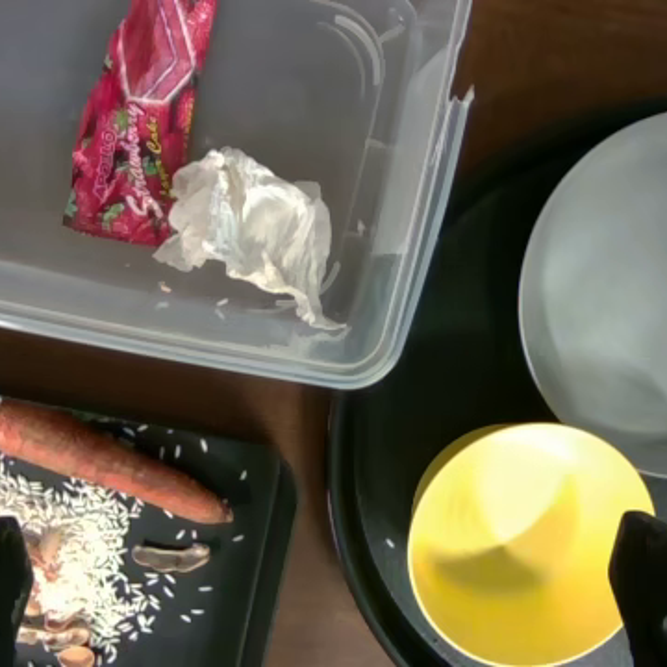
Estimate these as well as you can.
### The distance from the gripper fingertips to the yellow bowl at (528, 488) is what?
About 25.8 centimetres from the yellow bowl at (528, 488).

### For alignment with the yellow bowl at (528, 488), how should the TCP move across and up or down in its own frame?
Go 11.0 centimetres right and 14.4 centimetres down.

